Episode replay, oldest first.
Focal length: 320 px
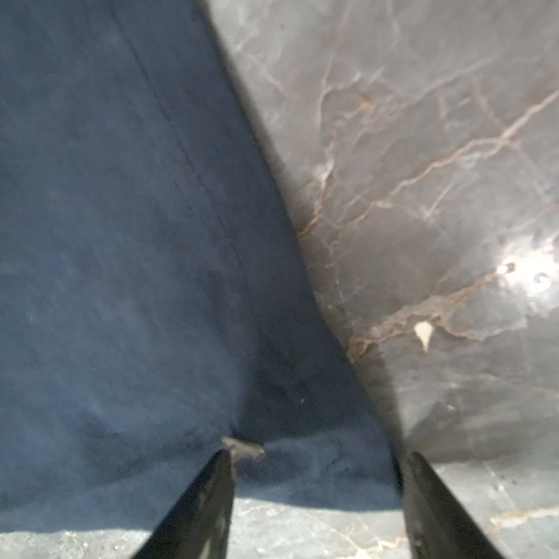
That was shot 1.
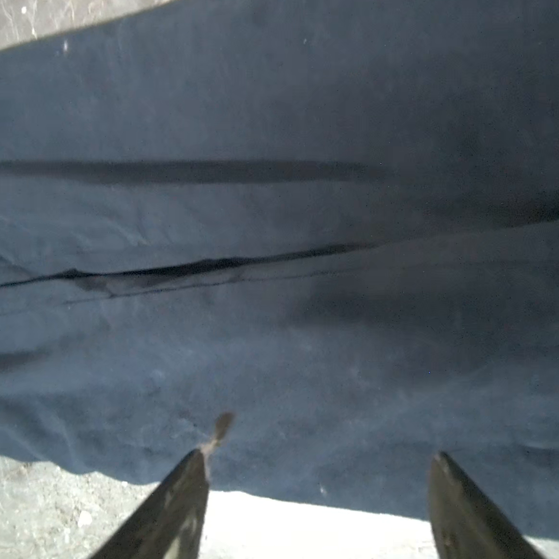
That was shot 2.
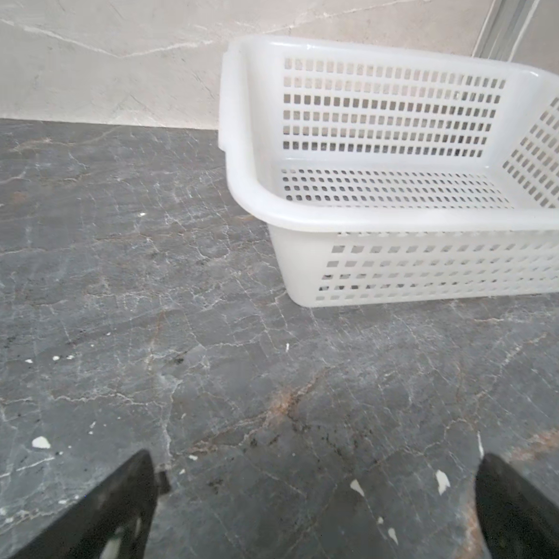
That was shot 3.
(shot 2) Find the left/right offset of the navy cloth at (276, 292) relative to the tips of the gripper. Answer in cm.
1.9 cm to the left

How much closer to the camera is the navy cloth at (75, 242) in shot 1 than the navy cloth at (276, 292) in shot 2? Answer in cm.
5.9 cm

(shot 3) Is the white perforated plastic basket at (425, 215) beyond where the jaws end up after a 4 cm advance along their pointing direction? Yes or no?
yes

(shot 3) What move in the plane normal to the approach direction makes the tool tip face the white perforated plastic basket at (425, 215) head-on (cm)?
5.1 cm to the right; 4.4 cm up

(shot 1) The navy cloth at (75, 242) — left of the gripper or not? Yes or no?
yes

